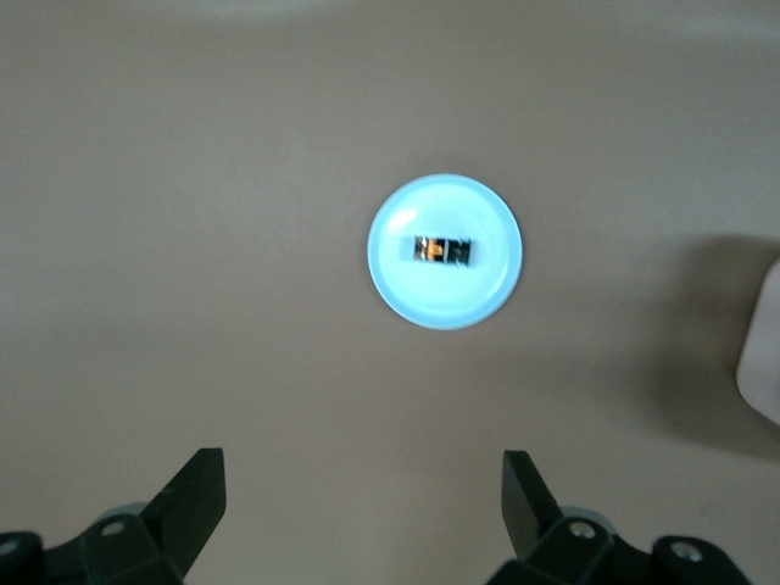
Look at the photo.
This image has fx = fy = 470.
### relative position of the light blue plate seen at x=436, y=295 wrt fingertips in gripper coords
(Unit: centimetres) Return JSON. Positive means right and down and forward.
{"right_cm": 6.3, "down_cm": -2.7, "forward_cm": 43.1}

